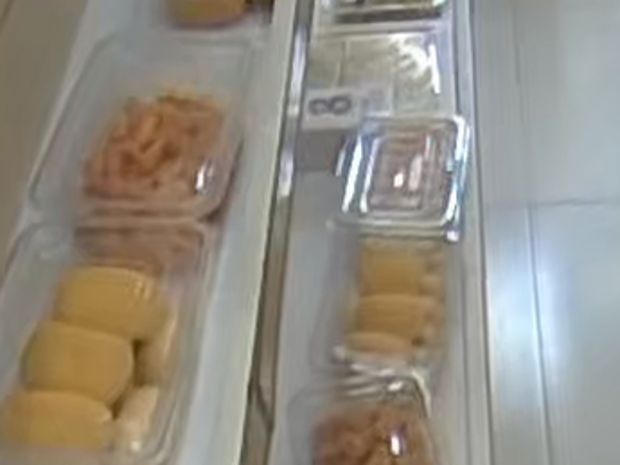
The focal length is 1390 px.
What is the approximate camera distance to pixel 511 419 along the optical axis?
2097 millimetres

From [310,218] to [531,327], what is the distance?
74.9cm

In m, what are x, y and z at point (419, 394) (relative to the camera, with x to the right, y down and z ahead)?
(0.106, 0.157, 1.357)

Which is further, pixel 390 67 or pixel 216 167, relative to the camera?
pixel 390 67

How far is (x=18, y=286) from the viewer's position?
0.959 meters

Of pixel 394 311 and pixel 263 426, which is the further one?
pixel 394 311

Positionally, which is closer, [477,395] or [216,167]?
[216,167]

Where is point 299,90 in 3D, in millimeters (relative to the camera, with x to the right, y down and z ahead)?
(-13, -169, 1657)

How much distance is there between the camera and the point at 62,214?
99.3 centimetres

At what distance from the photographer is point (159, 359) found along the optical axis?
925mm

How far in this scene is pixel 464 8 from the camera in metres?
1.776

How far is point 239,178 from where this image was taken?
3.485ft

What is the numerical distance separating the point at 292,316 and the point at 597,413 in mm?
862

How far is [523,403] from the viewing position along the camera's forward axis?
6.918ft

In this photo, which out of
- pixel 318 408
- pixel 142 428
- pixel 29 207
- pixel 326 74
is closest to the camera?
pixel 142 428

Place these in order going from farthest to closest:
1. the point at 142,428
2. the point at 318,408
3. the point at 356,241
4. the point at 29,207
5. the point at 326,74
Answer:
1. the point at 326,74
2. the point at 356,241
3. the point at 318,408
4. the point at 29,207
5. the point at 142,428

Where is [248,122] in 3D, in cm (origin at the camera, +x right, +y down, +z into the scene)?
(-4.8, -8.7, 110.4)

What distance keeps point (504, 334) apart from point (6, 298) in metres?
1.293

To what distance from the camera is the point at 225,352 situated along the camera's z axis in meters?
0.945

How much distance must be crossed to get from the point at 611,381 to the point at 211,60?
1165mm

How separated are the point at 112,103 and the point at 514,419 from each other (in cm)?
113.3

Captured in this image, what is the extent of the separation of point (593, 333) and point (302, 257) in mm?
842

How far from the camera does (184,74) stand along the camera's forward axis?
115.1 cm
